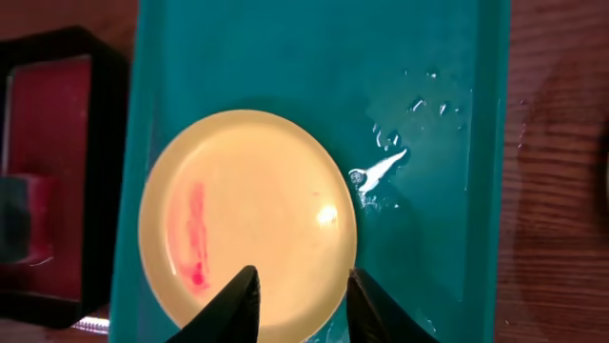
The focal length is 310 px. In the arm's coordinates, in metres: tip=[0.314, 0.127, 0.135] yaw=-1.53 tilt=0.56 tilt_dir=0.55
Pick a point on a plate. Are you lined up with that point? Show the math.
Plate: at (248, 205)
Where the gripper would land: (355, 228)
Gap right in the picture ≈ -0.087 m
Gap up in the picture ≈ 0.015 m
Picture right, in the arm's axes = (cos(yaw), sin(yaw)) = (cos(-1.53), sin(-1.53)) = (0.041, -0.999)
Picture up, in the arm's axes = (-sin(yaw), cos(yaw)) = (0.999, 0.041)
Move = gap right × picture right + gap up × picture up = -0.087 × (0.041, -0.999) + 0.015 × (0.999, 0.041) = (0.011, 0.088) m
New position = tip + move = (0.314, 0.127) + (0.011, 0.088) = (0.325, 0.215) m
Length of the move = √(0.011² + 0.088²) = 0.089 m
Lined up (within 0.02 m)? 0.089 ≥ 0.02, so no
